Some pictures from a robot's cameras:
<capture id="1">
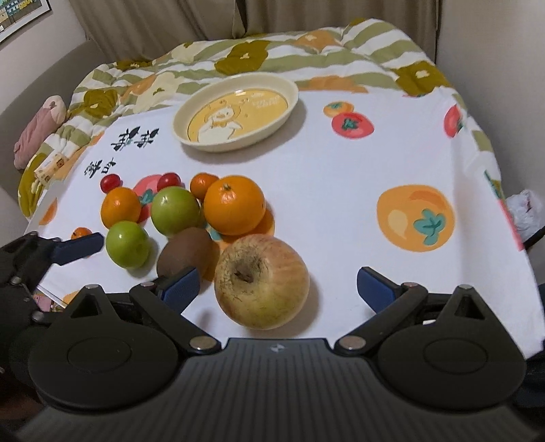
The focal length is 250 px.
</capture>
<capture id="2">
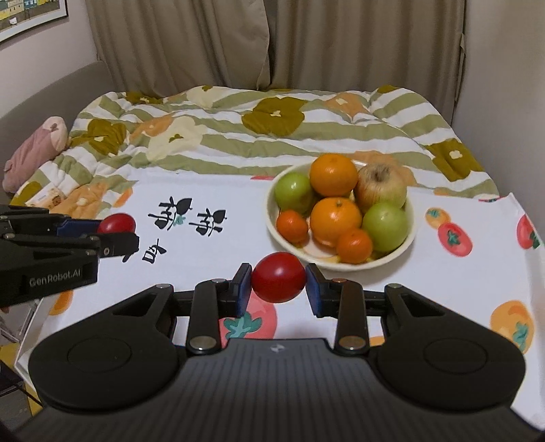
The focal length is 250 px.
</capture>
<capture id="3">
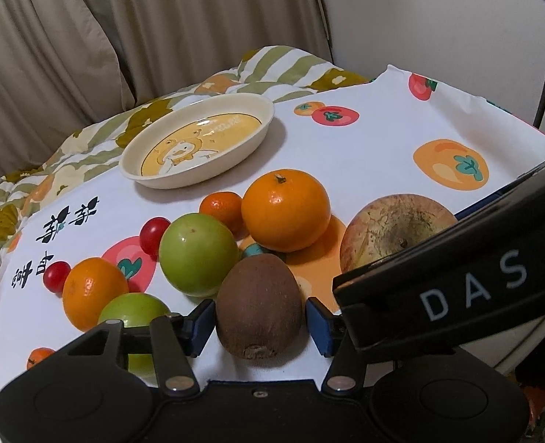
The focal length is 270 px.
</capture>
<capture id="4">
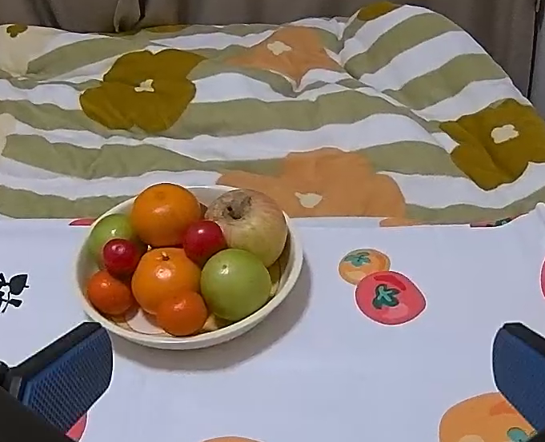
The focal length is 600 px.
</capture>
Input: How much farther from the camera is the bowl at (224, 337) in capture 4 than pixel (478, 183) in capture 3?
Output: 227 millimetres
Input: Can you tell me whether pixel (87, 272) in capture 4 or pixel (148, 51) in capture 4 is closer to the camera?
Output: pixel (87, 272) in capture 4
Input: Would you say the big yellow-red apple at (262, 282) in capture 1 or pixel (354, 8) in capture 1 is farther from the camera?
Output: pixel (354, 8) in capture 1
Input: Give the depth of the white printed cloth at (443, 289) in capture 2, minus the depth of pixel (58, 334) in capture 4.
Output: -236 millimetres
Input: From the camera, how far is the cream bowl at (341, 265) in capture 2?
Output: 242 millimetres
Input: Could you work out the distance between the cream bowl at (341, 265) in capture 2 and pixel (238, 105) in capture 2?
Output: 1013 millimetres
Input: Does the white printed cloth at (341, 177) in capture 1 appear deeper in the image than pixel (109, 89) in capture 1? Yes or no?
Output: no
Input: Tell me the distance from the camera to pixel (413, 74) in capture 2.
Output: 1075 millimetres
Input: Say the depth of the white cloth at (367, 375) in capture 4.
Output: 438 millimetres
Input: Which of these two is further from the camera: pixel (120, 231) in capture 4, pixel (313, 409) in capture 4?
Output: pixel (120, 231) in capture 4
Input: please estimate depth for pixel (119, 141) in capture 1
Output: 430 millimetres
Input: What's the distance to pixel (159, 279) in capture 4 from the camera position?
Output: 459 millimetres
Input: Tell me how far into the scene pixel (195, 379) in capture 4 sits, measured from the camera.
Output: 441 millimetres
